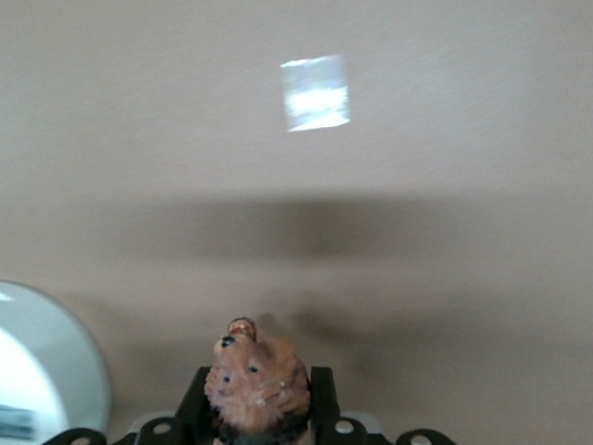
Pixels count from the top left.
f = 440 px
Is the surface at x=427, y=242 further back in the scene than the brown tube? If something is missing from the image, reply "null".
null
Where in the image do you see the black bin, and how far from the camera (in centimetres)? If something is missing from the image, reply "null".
null
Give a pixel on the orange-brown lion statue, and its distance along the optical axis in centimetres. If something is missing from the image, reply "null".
x=257, y=388, 12.5 cm
